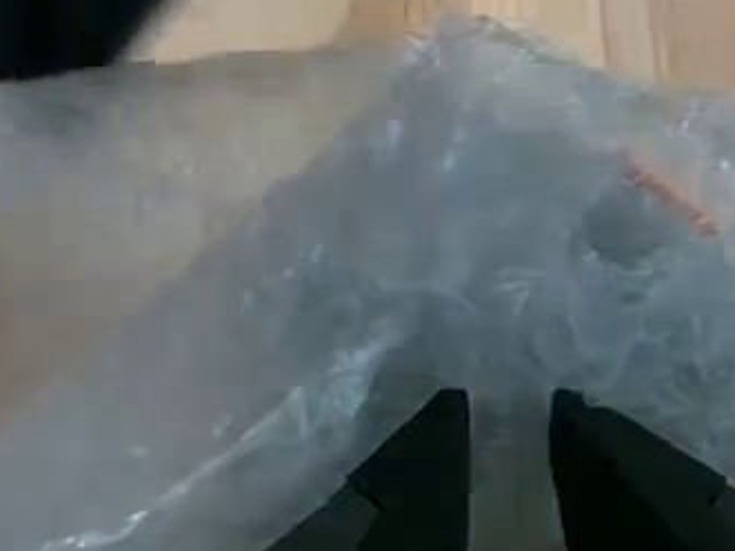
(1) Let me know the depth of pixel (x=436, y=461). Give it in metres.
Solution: The depth is 0.079 metres.
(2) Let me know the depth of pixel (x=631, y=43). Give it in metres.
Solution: The depth is 0.263 metres.
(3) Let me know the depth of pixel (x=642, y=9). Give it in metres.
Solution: The depth is 0.271 metres.
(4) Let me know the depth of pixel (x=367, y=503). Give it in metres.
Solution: The depth is 0.068 metres.
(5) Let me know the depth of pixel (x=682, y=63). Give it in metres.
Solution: The depth is 0.259 metres.
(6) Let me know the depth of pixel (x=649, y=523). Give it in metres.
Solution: The depth is 0.065 metres.
